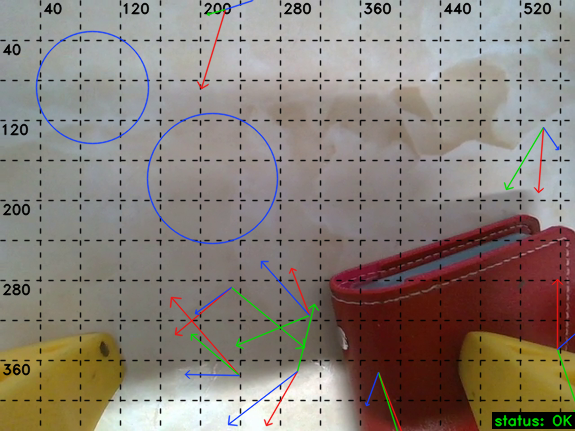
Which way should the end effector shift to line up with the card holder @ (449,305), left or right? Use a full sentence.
Relative to my fingers, the card holder @ (449,305) is on my right.

